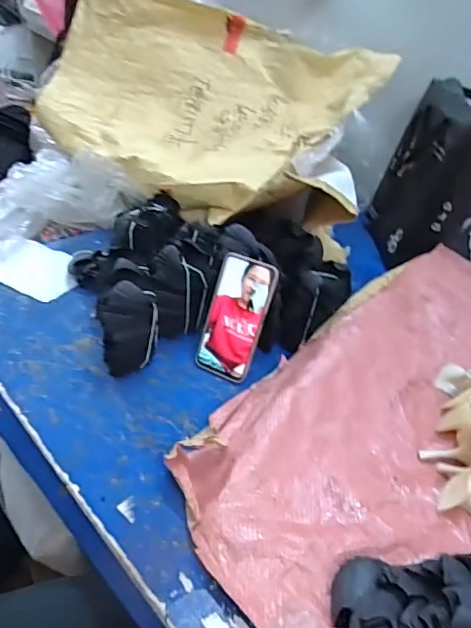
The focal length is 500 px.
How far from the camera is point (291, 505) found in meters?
0.544

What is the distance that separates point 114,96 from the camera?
111.0cm

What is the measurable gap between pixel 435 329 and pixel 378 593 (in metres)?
0.426

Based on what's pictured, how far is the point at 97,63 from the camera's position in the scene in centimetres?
111.1

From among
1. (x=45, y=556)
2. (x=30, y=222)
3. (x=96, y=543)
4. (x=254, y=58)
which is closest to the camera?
(x=96, y=543)

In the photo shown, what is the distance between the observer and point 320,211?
79.8cm

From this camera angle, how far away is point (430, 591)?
1.443 feet

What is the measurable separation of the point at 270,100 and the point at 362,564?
924mm

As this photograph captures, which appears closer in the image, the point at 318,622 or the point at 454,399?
the point at 318,622

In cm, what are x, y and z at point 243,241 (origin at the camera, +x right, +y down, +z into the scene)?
(1.2, -10.7, 74.6)

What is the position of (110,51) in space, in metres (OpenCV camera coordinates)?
(-0.274, -0.576, 1.107)

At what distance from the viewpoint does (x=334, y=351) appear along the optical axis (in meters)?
0.679

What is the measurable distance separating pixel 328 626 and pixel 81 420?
35.6 cm

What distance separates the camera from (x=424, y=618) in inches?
16.33

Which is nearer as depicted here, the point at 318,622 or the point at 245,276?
the point at 318,622

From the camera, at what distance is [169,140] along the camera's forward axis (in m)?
1.042

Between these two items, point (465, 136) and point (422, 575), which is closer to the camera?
point (422, 575)

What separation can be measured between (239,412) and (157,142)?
0.640 meters

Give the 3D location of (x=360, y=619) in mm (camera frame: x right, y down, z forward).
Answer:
(106, 259, 428)

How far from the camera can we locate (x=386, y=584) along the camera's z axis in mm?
442

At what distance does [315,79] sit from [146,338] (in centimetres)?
71.5

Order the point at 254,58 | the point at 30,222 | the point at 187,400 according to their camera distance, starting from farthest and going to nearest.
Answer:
the point at 254,58 → the point at 30,222 → the point at 187,400

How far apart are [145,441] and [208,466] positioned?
8.3 centimetres
